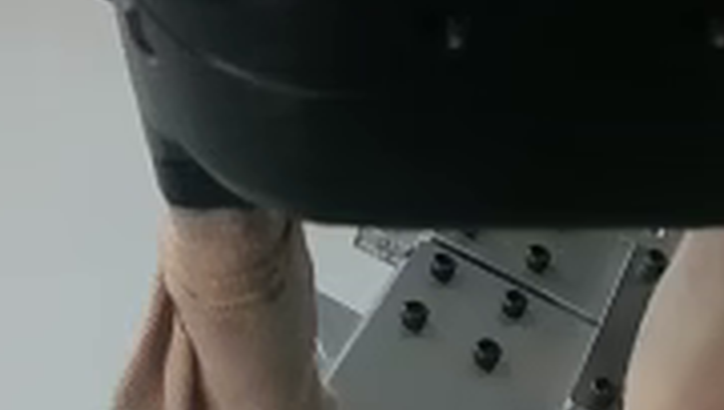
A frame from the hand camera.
measured depth of the surface at (x=2, y=279): 40.9cm
camera-to-surface at (x=70, y=62) distance: 52.0cm
range to the surface at (x=114, y=283): 42.2cm
the surface at (x=540, y=403) distance from viewpoint: 42.2cm
distance the surface at (x=540, y=403) to the surface at (x=2, y=279): 18.7cm
the surface at (x=70, y=303) distance to camera: 40.8cm
spatial distance the surface at (x=609, y=363) to the surface at (x=440, y=243): 8.0cm
distance camera to the surface at (x=440, y=243): 46.7cm
